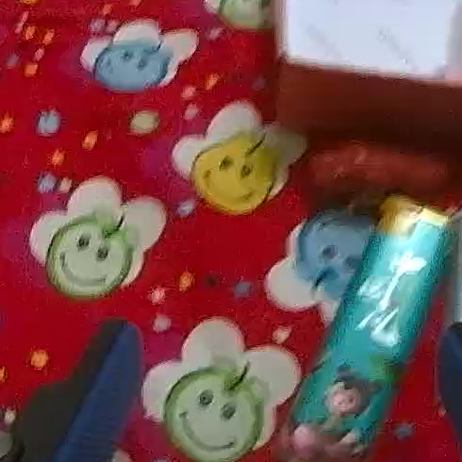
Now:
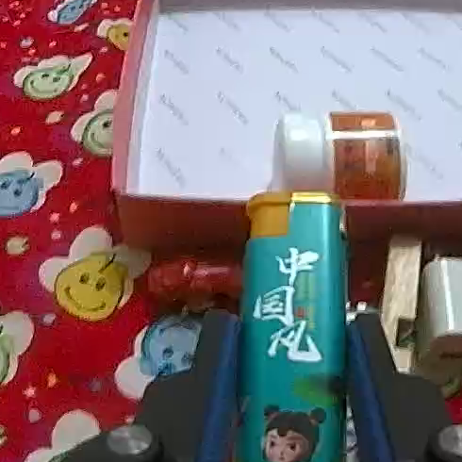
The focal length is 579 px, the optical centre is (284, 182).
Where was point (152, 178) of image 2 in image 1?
[310, 52]
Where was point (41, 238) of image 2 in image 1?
[172, 115]
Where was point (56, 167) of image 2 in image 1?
[188, 38]
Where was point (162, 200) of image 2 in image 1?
[341, 70]
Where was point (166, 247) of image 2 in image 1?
[327, 130]
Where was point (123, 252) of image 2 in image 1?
[273, 134]
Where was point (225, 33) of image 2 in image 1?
out of view
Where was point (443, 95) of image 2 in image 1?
out of view
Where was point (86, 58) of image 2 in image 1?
out of view
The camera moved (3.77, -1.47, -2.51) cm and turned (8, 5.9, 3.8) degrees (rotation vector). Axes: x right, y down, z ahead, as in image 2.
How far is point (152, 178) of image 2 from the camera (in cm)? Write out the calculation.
Same point in image 1: (310, 52)
Lens distortion: small
Without the rotation = (310, 52) rotated by (-8, -5.9, -3.8) degrees = (244, 135)
Disparity in x = 244 - 152 = 92 px
Pixels from centre = 244 - 284 = -40 px
Depth = (focal length * move right - pixels from centre * move ahead) / disparity = (579 * 3.77 - (-40) * (-2.51)) / 92 = (2182.83 - 100.4) / 92 = 2082.43 / 92 = 22.6 cm
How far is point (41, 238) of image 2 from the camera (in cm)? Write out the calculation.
Same point in image 1: (172, 115)
Lens distortion: too large to triangulate
Depth by eye ~ 21.1 cm
